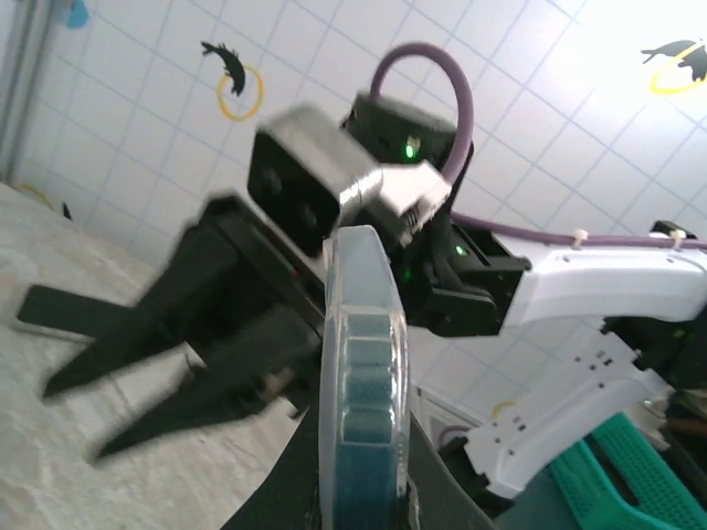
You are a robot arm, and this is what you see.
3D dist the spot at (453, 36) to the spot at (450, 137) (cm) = 44.6
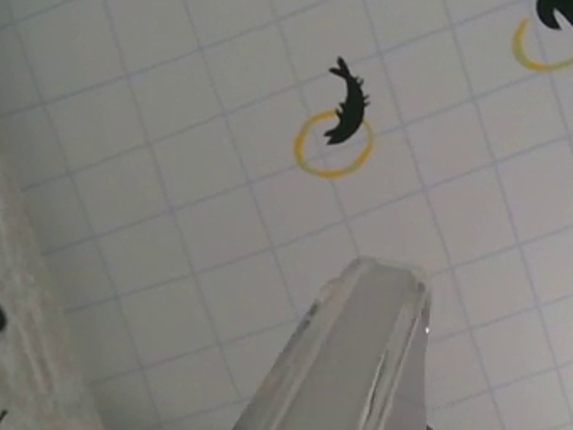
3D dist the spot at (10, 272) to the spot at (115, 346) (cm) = 16.5
